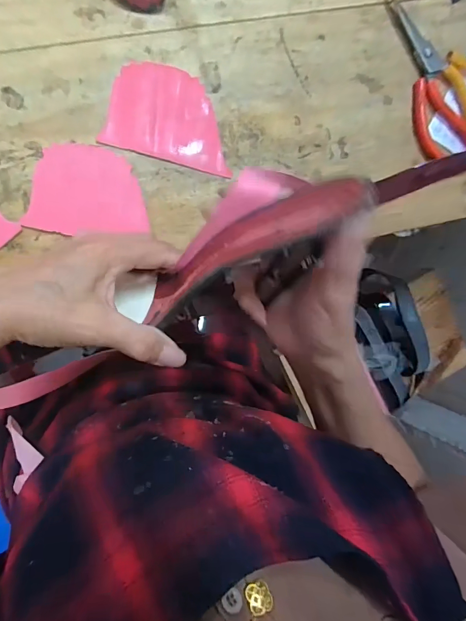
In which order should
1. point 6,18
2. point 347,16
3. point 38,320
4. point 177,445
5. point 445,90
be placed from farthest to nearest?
point 445,90
point 347,16
point 6,18
point 177,445
point 38,320

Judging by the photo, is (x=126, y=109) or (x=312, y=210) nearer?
(x=312, y=210)

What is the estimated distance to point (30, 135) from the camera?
328 millimetres

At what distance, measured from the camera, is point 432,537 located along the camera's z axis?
20.6cm

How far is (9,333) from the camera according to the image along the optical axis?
0.195m

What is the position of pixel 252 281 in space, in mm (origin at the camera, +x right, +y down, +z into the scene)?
(11, -21, 275)

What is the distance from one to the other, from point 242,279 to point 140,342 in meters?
0.097

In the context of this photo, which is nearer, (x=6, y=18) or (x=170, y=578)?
(x=170, y=578)

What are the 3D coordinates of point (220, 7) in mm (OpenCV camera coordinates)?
(-17, -304, 373)

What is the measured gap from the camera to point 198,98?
0.371m

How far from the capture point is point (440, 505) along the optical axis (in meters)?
0.311

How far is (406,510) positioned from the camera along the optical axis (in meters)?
0.218

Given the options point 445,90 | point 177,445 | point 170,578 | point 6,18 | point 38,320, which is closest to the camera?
point 170,578

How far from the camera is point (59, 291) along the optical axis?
7.89 inches

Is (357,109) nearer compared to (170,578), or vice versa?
(170,578)

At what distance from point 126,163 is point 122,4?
0.489ft

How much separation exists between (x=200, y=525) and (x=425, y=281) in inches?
25.10

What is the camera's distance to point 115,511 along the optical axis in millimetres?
190

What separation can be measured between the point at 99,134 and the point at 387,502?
38.1cm

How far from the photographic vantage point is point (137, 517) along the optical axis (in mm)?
190

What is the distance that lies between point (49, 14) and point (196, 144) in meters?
0.179

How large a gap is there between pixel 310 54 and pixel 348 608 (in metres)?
0.471

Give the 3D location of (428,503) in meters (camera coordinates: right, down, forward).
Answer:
(0.156, 0.159, 0.317)
